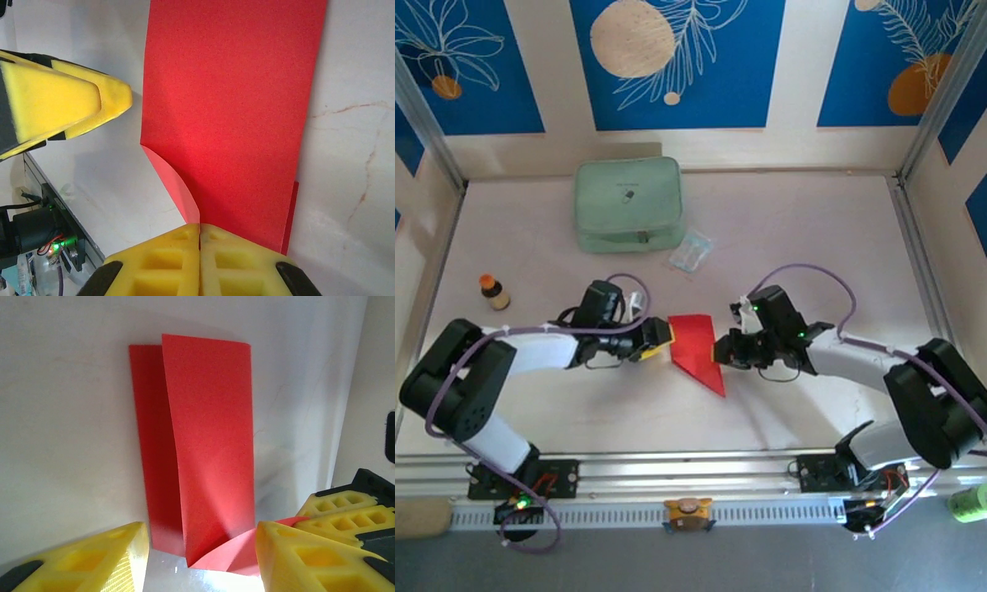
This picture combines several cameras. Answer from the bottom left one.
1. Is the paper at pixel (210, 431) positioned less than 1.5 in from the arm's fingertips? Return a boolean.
false
